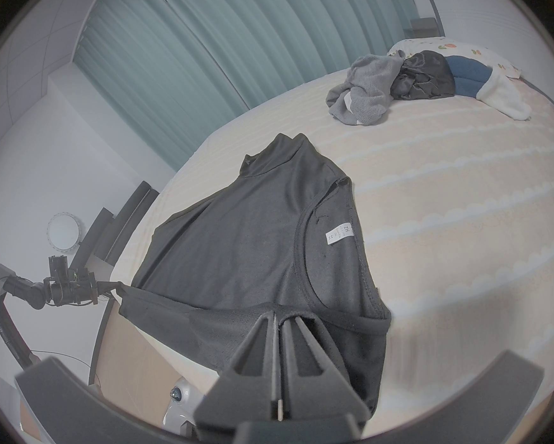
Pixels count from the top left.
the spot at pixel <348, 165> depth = 244 mm
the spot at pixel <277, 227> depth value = 231 mm
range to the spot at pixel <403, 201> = 165 mm
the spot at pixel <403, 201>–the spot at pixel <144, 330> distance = 479 mm
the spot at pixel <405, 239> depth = 141 mm
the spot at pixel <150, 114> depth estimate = 1466 mm
